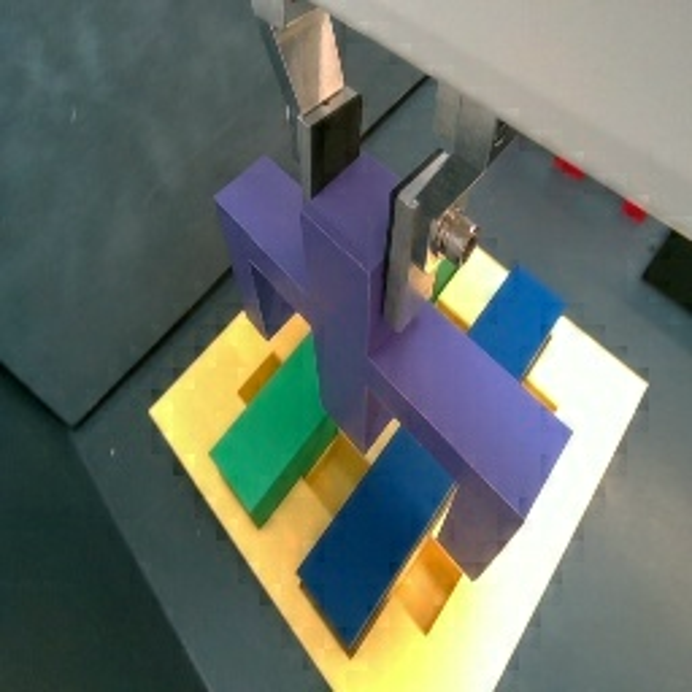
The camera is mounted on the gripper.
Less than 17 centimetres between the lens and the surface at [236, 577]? no
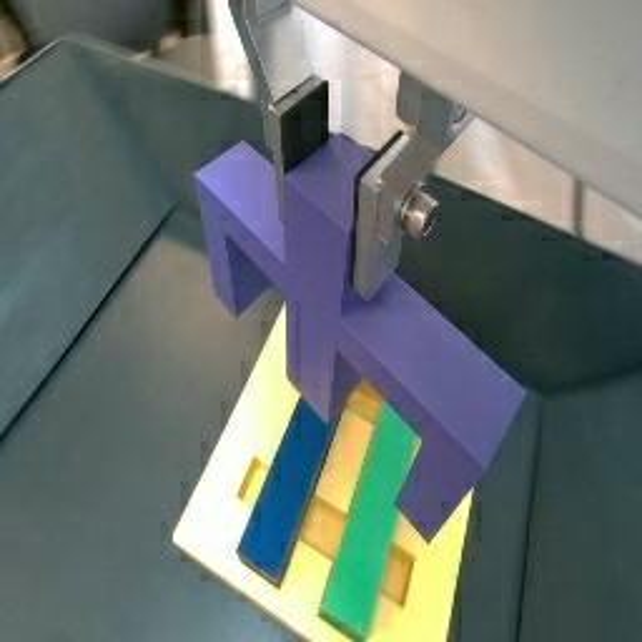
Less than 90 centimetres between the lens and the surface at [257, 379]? yes
